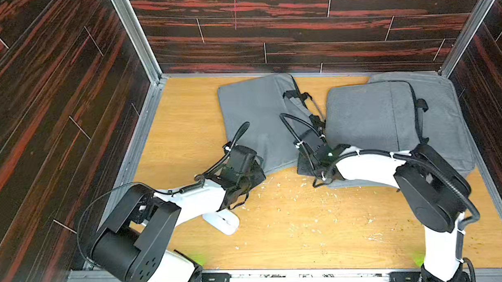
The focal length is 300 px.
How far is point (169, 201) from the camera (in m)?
0.492
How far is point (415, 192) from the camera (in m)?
0.496
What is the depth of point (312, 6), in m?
0.977
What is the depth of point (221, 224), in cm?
83.9
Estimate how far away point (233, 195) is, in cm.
68.1
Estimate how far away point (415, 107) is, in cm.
96.0
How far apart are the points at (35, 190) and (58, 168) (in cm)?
8.0
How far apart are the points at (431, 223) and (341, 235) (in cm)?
37.1
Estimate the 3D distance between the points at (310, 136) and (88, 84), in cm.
63.6
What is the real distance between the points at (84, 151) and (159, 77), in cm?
46.9
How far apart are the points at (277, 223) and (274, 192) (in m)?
0.090
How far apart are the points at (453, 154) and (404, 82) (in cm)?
28.7
